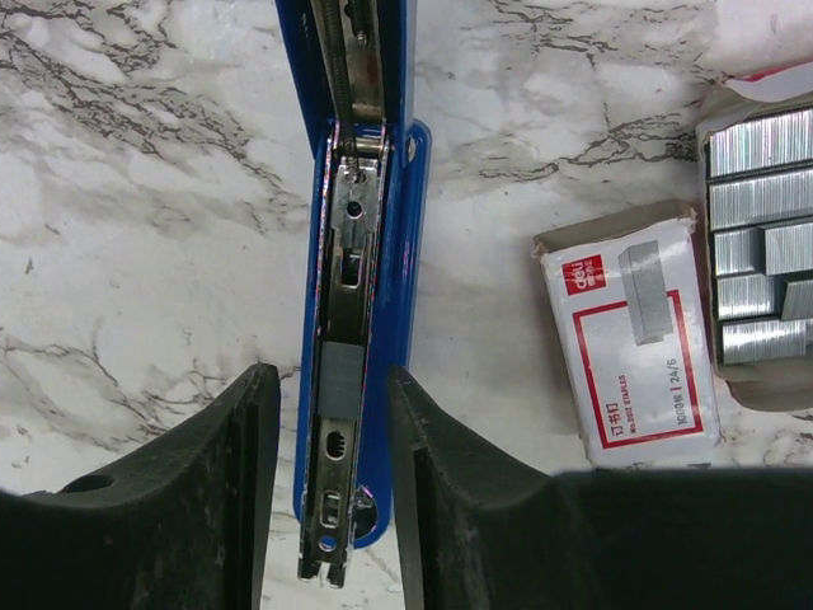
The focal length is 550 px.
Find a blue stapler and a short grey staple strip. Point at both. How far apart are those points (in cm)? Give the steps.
Blue stapler: pixel (396, 243), depth ≈ 15.6 cm
Short grey staple strip: pixel (339, 379), depth ≈ 15.6 cm
Gap across the image ≈ 4.2 cm
Depth gap = 15.6 - 15.6 = 0.0 cm
Distance = sqrt(gap across the image^2 + depth gap^2) = sqrt(4.2^2 + 0.0^2) = 4.2 cm
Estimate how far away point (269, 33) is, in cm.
15.7
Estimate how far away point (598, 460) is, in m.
0.162
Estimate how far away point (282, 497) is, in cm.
21.2
